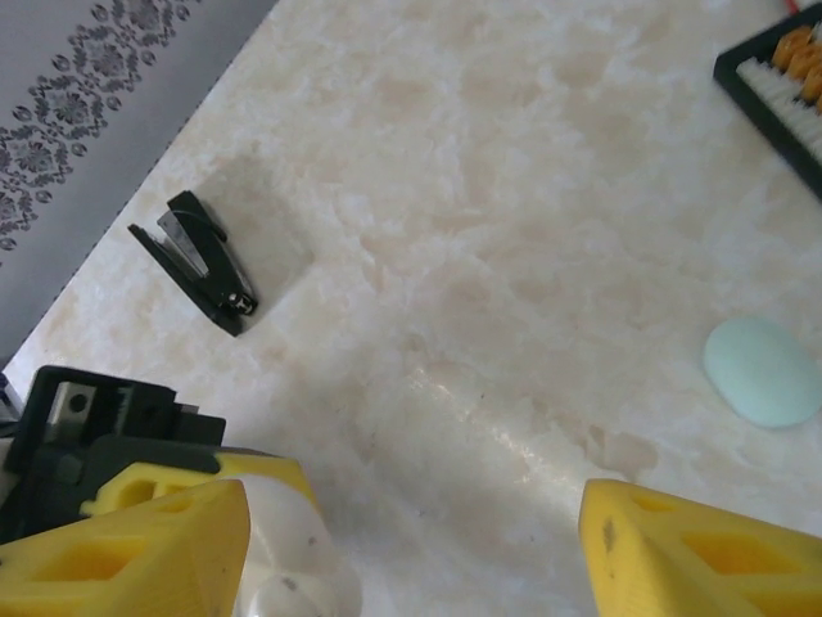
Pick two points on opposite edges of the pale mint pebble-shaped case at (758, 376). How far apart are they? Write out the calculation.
Real size ≈ 4.6 cm
Edge pixels: (730, 405), (795, 340)
Apparent size = √((795 - 730)² + (405 - 340)²) = 92 px
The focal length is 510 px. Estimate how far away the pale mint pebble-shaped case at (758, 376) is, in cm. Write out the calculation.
Depth = focal length × real size / apparent size = 510 × 4.6 / 92 = 25.5 cm
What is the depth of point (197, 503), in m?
0.08
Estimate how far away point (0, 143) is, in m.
0.47
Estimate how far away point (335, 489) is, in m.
0.34
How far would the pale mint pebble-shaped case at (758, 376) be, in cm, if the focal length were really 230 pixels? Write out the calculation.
Depth = focal length × real size / apparent size = 230 × 4.6 / 92 = 11.5 cm
